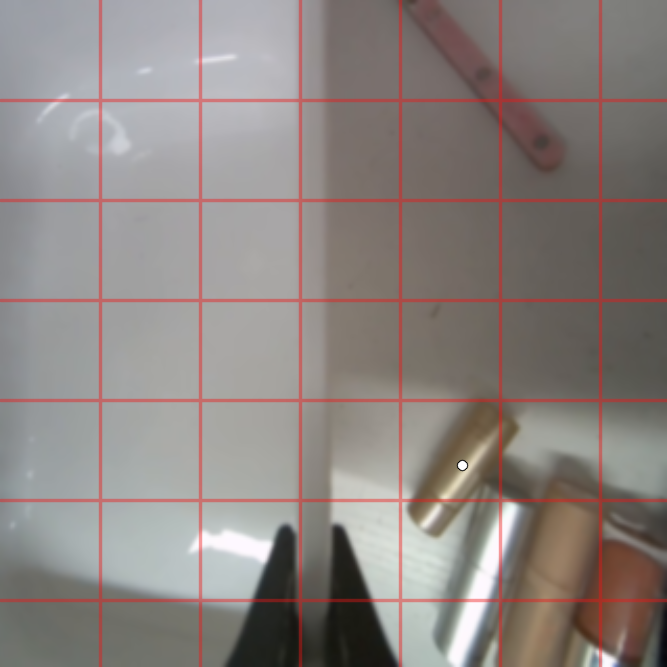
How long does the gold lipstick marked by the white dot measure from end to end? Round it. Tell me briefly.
Approximately 6 centimeters.
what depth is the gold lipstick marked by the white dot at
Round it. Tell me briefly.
About 17 centimeters from the camera.
